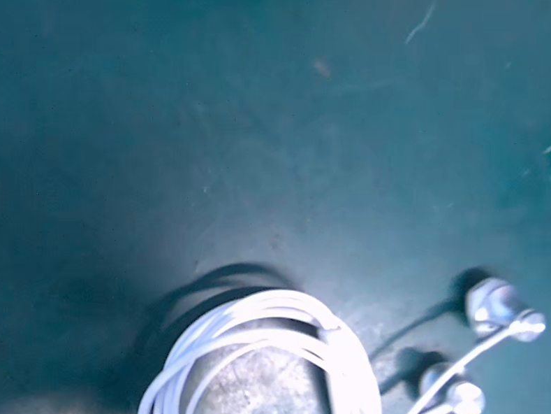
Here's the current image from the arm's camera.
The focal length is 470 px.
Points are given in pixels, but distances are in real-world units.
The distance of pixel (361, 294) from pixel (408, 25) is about 0.070 metres.
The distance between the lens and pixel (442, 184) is 0.151 metres.
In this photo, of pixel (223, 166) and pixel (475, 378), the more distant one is pixel (475, 378).
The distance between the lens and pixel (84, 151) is 0.113 metres.
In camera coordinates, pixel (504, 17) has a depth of 0.151 metres.
